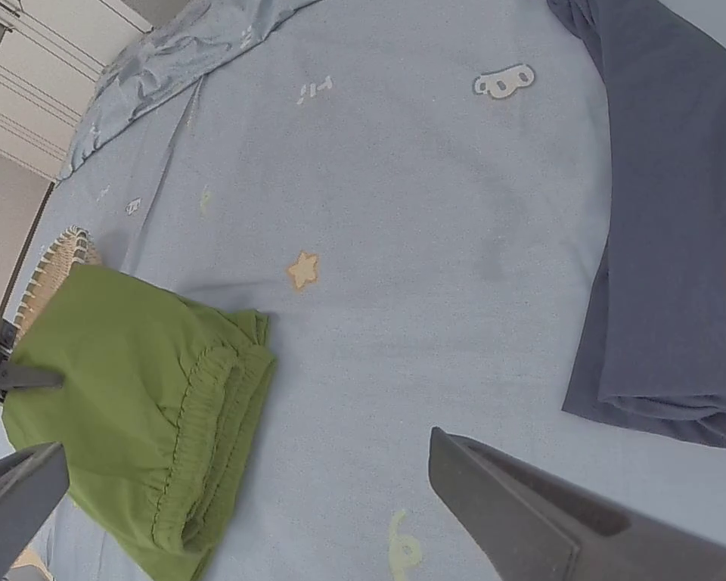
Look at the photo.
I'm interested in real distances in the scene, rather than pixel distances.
Point x=144, y=481 and point x=116, y=456 sit about 0.033 m from each other.
When point x=126, y=66 and point x=144, y=481 are compared by distance to the camera, the closer is point x=144, y=481.
Point x=76, y=1 sits 0.877 m from the camera.
Checking point x=116, y=456 against point x=156, y=51, the farther from the camera turns out to be point x=156, y=51.
Seen from the camera, point x=462, y=321 lies at a depth of 0.266 m.
The z-distance from the camera to point x=510, y=346 is 0.245 m.
Straight-line distance, point x=126, y=66 to point x=76, y=1: 0.542 m.
